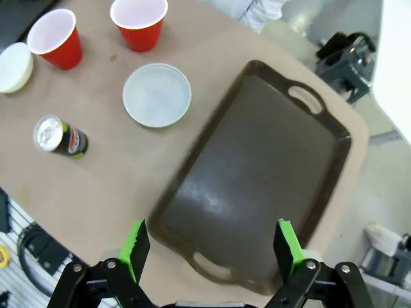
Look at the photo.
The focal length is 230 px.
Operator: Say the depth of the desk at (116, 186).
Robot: 38.9cm
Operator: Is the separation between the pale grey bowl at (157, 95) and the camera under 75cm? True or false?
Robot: true
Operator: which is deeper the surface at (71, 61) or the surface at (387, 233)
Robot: the surface at (387, 233)
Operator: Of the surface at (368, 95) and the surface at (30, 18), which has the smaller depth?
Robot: the surface at (30, 18)
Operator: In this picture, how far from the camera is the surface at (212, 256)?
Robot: 40.1cm
